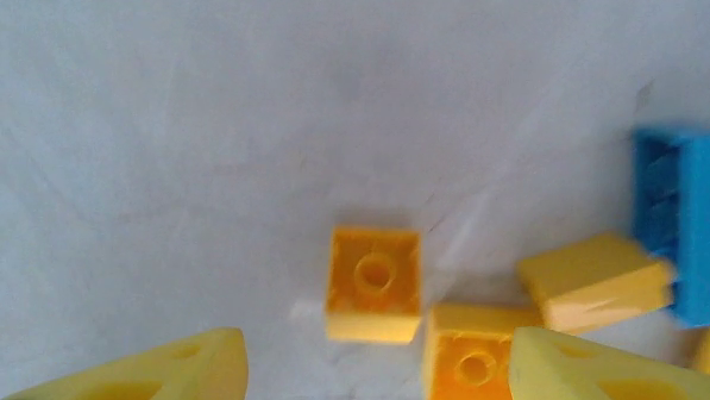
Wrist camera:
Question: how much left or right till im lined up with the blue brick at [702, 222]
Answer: Roughly 10.2cm right for the blue brick at [702, 222].

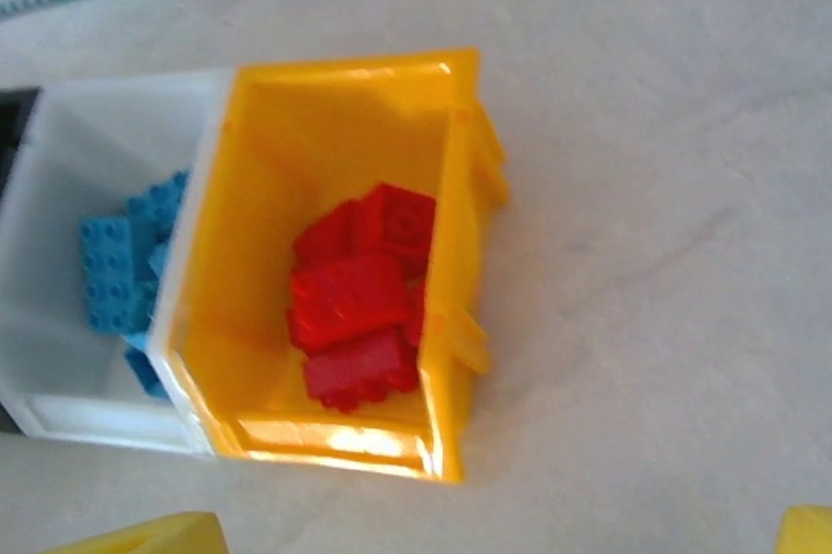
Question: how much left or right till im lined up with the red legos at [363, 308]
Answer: Roughly 5.8cm left for the red legos at [363, 308].

